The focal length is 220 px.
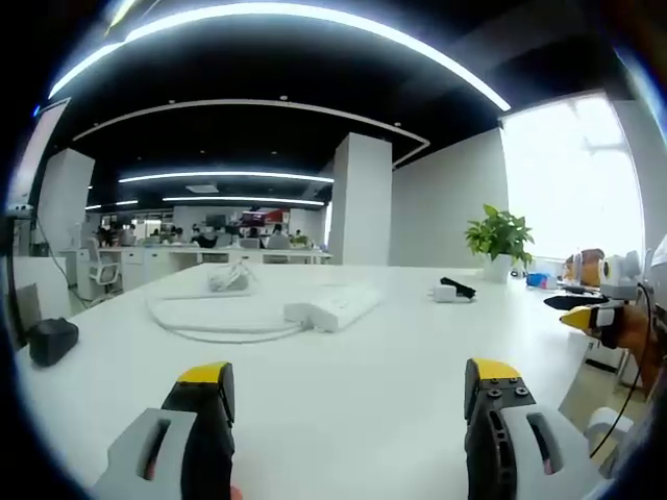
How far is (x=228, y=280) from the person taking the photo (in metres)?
0.429

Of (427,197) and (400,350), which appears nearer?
(400,350)

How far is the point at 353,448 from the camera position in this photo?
0.091 metres

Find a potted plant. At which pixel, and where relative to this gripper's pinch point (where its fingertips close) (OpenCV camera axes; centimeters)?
[500,238], offset (71.8, -15.9, 69.3)

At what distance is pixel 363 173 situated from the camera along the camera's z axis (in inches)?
114.77

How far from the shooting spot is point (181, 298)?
29.9cm

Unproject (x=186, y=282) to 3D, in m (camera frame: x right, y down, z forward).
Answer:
(-0.342, 0.045, 0.390)

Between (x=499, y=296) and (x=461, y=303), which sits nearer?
(x=461, y=303)

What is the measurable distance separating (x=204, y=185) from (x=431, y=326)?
585.4 centimetres

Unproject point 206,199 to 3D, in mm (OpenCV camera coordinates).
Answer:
(-3438, -1571, 4634)

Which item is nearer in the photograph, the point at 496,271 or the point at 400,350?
the point at 400,350

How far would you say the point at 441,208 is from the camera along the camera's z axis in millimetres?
2872

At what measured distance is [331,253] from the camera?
321.2 cm

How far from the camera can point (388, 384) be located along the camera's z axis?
0.156 meters

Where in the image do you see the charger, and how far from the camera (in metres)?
(445, 293), 0.443 metres

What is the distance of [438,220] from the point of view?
2946 millimetres

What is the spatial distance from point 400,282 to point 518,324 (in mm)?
435

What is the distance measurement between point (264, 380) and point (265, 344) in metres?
0.063

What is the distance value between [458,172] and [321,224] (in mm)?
3715

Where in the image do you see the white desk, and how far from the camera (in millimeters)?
[345, 406], 129 millimeters

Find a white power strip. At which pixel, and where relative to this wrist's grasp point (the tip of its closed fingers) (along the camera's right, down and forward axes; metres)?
(336, 305), offset (-0.008, 0.011, 0.181)
